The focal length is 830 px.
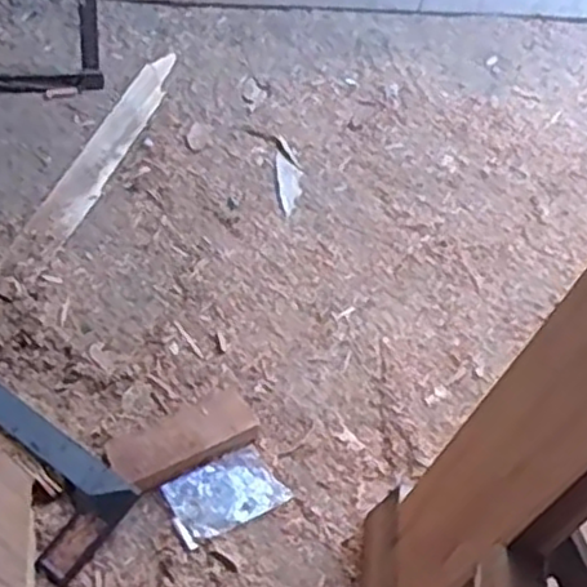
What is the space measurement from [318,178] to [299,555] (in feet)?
1.943

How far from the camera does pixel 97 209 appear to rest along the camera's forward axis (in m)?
1.168

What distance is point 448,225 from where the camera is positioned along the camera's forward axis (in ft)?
4.158

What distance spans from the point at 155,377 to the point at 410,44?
83.3cm

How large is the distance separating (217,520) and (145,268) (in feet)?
1.197

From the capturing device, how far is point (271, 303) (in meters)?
1.127

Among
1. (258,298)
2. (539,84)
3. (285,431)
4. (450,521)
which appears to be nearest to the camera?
(450,521)

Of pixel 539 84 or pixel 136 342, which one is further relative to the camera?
pixel 539 84

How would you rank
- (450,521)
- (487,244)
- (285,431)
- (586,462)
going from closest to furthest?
1. (586,462)
2. (450,521)
3. (285,431)
4. (487,244)

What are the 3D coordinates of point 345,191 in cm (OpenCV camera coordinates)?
(7.6, -15.4, 127.7)

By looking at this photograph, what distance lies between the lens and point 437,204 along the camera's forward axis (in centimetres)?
129.2

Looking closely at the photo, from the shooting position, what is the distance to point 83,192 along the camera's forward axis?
1.181 m

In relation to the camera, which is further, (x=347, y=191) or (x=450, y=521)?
(x=347, y=191)

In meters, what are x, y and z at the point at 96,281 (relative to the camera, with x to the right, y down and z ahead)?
(-0.264, -0.015, 1.097)

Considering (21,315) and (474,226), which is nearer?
(21,315)

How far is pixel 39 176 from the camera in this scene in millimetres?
1175

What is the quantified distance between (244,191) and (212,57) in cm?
32.8

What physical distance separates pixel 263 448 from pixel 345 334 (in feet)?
0.680

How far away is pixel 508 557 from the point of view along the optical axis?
1.992ft

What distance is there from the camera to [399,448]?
1.032 meters

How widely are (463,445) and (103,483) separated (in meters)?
0.406

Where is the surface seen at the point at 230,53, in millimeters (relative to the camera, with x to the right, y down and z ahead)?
(-111, -412, 1446)

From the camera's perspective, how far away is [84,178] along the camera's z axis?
1194 millimetres
